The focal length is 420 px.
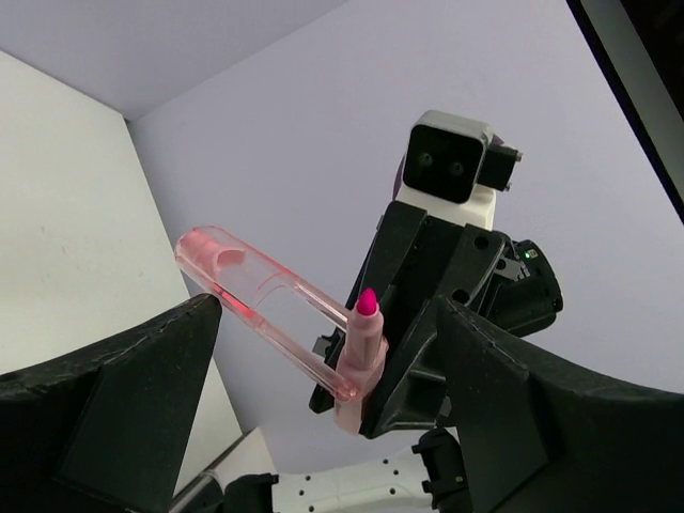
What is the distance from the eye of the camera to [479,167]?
0.227 meters

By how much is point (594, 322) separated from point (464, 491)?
40.1 cm

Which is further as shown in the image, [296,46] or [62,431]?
[296,46]

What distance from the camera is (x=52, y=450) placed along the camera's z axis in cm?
6.6

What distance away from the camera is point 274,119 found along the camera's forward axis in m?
0.853

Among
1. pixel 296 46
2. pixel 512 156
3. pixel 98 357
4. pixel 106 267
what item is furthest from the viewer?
pixel 296 46

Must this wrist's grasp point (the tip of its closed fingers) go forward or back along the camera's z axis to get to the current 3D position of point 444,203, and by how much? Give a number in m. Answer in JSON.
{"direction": "forward", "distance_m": 0.095}

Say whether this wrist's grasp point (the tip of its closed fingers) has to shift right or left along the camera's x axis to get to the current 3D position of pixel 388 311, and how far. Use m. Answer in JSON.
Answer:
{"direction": "right", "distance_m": 0.028}

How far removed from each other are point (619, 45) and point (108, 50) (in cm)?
209.0

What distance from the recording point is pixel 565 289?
72.2 cm

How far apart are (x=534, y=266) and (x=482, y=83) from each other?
60.3cm

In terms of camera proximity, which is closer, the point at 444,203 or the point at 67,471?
the point at 67,471

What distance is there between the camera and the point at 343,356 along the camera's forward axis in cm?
13.5

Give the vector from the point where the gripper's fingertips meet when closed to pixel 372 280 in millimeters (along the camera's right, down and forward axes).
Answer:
(20, -7, 48)

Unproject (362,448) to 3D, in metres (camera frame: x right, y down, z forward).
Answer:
(0.040, 0.361, 0.803)

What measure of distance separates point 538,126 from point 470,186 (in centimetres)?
61.6

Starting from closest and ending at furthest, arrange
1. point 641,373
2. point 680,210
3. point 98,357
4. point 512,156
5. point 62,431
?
point 62,431 < point 98,357 < point 512,156 < point 641,373 < point 680,210

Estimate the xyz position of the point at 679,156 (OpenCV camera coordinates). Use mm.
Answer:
(1470, -452, 1810)

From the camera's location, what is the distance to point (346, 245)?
0.820 m

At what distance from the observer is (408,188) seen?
25.0 centimetres

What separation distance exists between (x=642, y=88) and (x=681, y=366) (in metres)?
1.674

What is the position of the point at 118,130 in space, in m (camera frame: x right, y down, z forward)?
(-0.443, -0.256, 0.822)

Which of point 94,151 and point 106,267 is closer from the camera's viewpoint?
point 106,267

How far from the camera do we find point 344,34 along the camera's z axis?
82.8 centimetres

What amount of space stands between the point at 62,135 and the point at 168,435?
0.726 m

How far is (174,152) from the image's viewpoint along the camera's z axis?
89.1cm

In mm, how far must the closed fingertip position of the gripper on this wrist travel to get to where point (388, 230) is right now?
80
